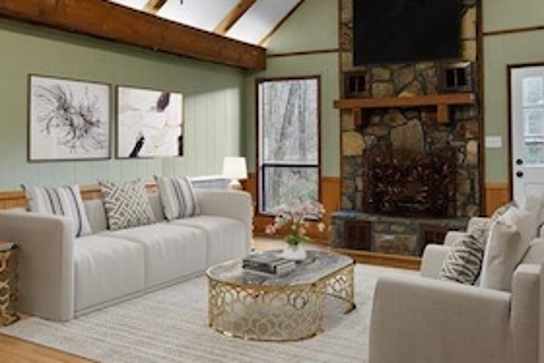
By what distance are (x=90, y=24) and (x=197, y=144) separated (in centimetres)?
240

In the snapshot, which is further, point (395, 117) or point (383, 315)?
point (395, 117)

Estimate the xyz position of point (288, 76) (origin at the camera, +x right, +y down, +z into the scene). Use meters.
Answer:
(0.21, -1.45, 7.74)

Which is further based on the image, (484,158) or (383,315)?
(484,158)

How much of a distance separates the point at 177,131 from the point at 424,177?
2.95 m

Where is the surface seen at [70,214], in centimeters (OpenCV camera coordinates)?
(-169, 27, 469)

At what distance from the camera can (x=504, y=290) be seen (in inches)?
105

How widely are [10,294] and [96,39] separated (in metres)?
2.64

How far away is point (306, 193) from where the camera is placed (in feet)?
25.5

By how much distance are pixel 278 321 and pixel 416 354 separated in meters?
1.28

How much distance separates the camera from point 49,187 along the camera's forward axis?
5043 mm

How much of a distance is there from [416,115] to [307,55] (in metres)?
1.69

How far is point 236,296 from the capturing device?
390cm

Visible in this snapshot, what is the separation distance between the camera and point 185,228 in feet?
17.5

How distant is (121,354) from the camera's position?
11.5 ft

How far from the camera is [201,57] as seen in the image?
6.70 metres

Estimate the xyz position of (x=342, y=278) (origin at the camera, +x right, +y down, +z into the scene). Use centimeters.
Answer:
(54, 74, 451)

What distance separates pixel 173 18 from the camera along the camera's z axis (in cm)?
633

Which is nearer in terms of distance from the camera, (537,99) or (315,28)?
(537,99)

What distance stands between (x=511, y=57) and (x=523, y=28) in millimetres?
329

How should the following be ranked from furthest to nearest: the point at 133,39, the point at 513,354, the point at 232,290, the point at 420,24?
the point at 420,24, the point at 133,39, the point at 232,290, the point at 513,354

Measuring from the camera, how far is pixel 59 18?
4766 mm

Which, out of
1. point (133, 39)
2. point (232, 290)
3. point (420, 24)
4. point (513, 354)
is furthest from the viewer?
point (420, 24)
